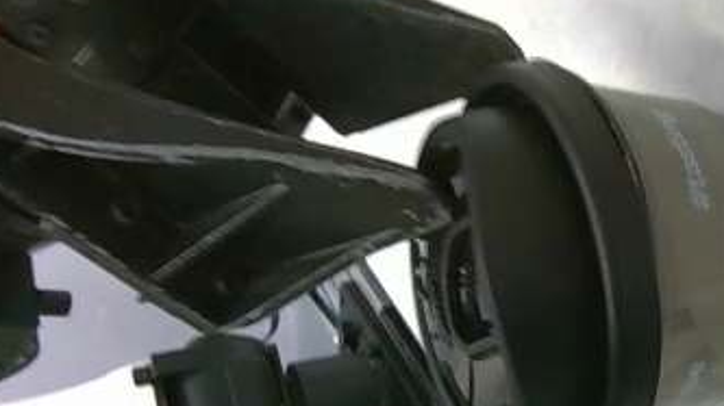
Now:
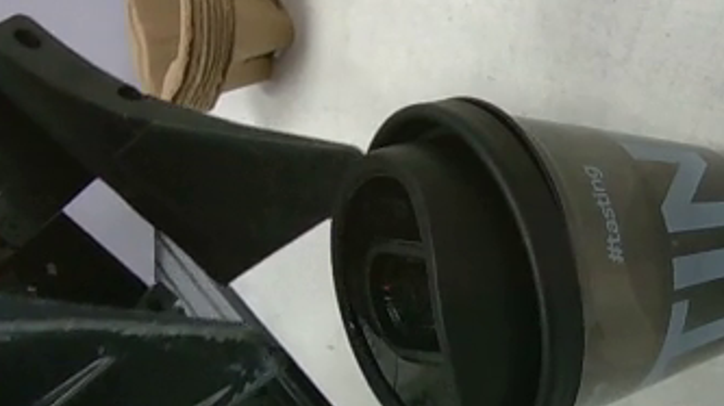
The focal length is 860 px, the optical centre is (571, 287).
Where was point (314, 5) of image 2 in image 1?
out of view
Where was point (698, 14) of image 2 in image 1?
out of view
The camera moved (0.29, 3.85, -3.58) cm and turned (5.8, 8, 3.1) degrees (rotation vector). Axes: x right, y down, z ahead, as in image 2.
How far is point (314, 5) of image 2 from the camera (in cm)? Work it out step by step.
In image 1: out of view, so can't triangulate
Depth ≈ 47.6 cm
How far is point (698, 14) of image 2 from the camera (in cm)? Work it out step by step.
In image 1: out of view, so can't triangulate
Depth ≈ 26.5 cm
